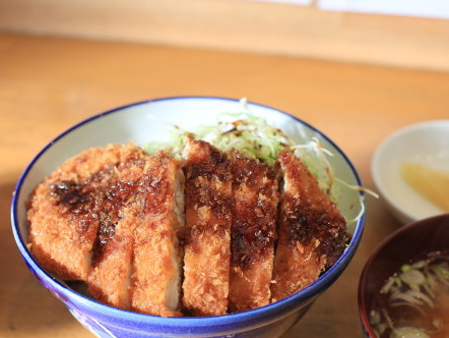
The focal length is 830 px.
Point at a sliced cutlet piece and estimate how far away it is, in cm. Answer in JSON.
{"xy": [206, 229], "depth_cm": 38.8}
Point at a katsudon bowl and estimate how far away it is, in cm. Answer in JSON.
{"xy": [182, 329], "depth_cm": 36.2}
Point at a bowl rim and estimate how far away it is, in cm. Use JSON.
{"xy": [190, 322], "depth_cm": 36.0}
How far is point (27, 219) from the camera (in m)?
0.42
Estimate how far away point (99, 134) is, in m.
0.49
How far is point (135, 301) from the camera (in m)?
0.38
